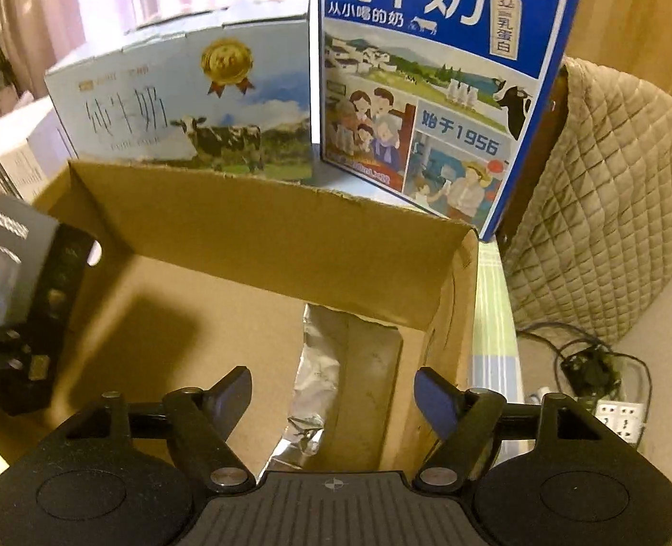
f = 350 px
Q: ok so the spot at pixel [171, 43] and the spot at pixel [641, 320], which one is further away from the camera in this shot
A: The spot at pixel [641, 320]
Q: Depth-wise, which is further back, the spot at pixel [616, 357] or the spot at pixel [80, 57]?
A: The spot at pixel [616, 357]
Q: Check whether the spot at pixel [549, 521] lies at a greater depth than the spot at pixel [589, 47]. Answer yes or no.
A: No
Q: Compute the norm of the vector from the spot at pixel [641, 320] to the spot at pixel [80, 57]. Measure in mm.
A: Approximately 1014 millimeters
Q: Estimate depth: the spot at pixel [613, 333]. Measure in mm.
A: Approximately 583 millimeters
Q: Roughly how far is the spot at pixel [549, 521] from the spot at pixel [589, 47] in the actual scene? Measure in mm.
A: Approximately 460 millimeters
